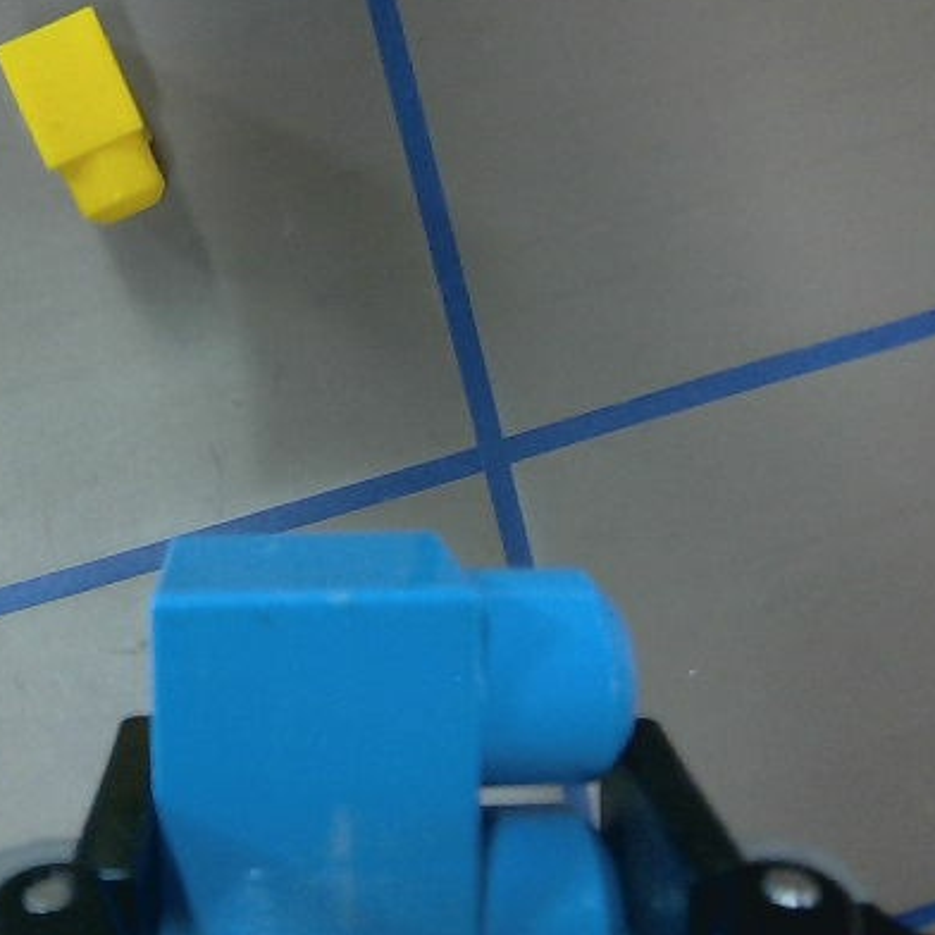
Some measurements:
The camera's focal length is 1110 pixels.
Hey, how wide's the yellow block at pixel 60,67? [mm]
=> My estimate is 31mm.
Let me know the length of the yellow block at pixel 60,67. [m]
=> My estimate is 0.06m.
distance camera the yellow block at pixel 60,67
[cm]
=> The camera is 32cm from the yellow block at pixel 60,67.
